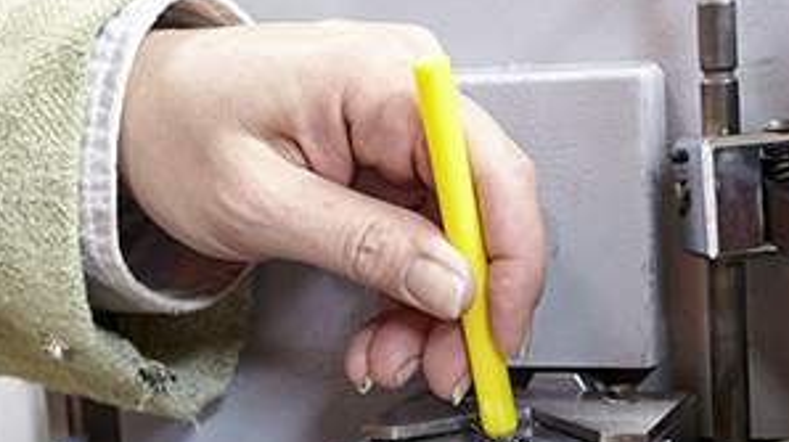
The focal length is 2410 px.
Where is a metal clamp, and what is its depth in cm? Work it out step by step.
Location: (726, 191)
Opposite edges: (700, 255), (750, 133)
Apparent span = sqrt((750 - 700)^2 + (255 - 133)^2) = 132 px
Actual span: about 3.9 cm
Distance from the camera = focal length * actual span / apparent span = 2410 * 3.9 / 132 = 71.2 cm
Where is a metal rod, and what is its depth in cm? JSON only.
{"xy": [721, 271], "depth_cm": 71.9}
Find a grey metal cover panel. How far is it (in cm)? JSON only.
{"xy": [628, 1], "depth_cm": 73.8}
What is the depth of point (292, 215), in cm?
71.8
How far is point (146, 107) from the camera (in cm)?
73.8
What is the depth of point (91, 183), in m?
0.72
